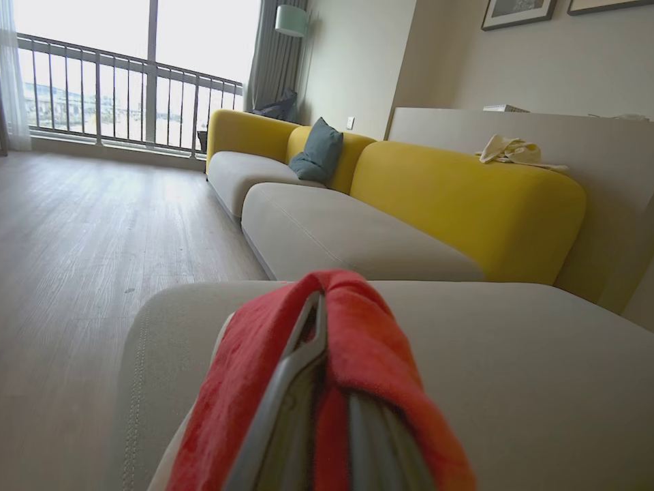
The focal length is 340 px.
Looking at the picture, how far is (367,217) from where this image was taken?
1260mm

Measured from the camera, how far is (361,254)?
0.896 metres

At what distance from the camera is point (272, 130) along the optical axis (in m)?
2.731

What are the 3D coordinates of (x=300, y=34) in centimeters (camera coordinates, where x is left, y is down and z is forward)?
(24.8, -200.8, 319.5)

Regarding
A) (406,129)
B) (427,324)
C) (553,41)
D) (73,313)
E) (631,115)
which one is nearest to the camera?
(427,324)

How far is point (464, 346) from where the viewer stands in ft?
1.686

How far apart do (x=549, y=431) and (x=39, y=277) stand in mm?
1436

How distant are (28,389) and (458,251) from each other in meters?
1.172

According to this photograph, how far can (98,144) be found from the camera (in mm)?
2995

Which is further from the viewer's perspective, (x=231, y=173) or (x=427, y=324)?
(x=231, y=173)

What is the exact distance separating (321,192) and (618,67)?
126.6 cm

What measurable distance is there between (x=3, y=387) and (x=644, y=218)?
1.665 metres

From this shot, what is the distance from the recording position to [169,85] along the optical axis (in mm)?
3176

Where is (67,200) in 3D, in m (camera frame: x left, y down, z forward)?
(1.440, -0.251, 1.863)

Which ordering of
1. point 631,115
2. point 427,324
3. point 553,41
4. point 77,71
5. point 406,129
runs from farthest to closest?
1. point 77,71
2. point 406,129
3. point 553,41
4. point 631,115
5. point 427,324

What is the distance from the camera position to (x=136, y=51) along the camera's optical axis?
2.939 m

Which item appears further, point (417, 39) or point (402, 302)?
point (417, 39)

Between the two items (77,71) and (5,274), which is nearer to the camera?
(5,274)

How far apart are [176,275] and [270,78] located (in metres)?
2.784

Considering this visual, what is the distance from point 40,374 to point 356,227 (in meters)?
0.902

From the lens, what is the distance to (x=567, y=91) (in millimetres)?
1425

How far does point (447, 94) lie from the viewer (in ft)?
6.715

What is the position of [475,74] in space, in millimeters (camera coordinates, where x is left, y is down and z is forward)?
(-828, -952, 1864)
